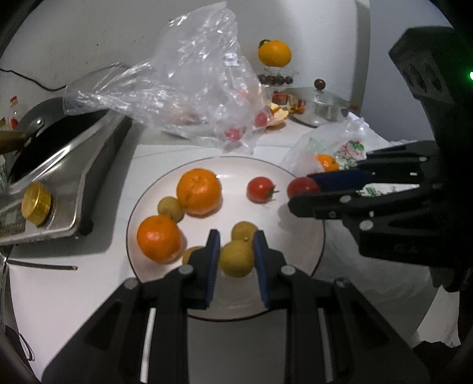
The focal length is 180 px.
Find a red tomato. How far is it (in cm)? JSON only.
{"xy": [302, 187], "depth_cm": 13.3}
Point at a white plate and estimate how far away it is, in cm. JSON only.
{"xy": [296, 257], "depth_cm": 13.5}
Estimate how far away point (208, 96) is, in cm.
25.5
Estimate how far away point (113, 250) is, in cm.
15.4
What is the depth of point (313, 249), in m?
0.127
